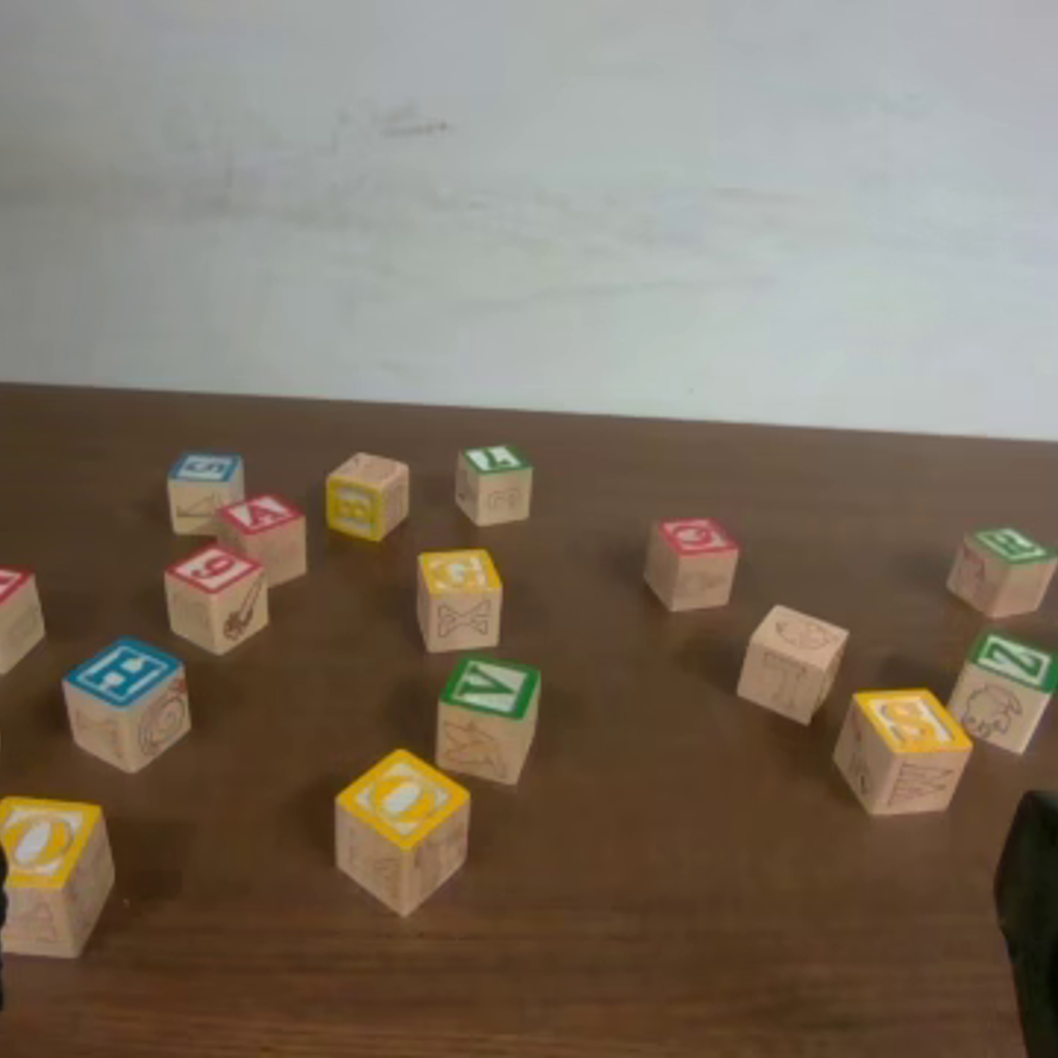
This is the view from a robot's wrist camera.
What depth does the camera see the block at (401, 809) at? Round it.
29 cm

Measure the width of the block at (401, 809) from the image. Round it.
4 cm

